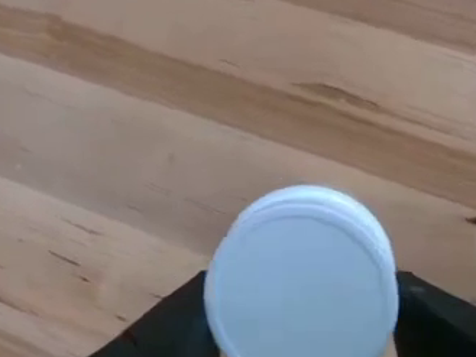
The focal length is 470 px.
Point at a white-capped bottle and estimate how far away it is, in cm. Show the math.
Position in the image: (301, 288)
Edges: (204, 289), (397, 289)
Size in pixels = 397 − 204 = 193 px
Physical size ≈ 3.3 cm
Distance = focal length × physical size / size in pixels = 470 × 3.3 / 193 = 8.0 cm
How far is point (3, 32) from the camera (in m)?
0.170
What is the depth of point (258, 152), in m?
0.155
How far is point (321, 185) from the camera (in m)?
0.152
